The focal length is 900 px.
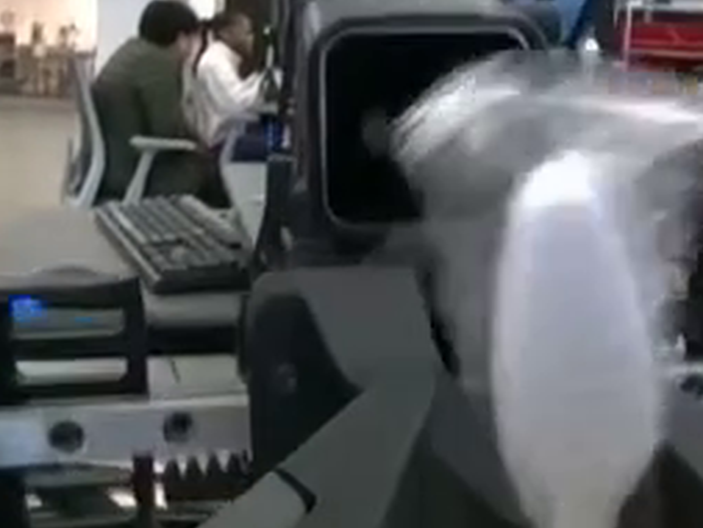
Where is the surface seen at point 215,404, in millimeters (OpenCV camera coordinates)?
(-26, 27, 177)

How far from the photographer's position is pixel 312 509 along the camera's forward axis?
0.227 feet

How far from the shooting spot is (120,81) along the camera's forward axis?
10.314 feet

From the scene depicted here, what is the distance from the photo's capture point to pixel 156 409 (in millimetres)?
175

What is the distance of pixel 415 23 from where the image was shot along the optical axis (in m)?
0.19

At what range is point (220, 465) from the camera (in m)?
0.18

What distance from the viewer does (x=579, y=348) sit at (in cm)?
8.1

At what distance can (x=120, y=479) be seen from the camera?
18.5cm

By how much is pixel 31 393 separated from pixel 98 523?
0.03 meters

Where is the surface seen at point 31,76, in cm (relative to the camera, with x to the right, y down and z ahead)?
(-182.7, -108.6, 535.4)

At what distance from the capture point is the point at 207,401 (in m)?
0.18

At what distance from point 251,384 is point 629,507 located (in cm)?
8.8

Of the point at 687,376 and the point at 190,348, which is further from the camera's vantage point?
the point at 190,348

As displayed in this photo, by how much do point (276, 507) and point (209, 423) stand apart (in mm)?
108
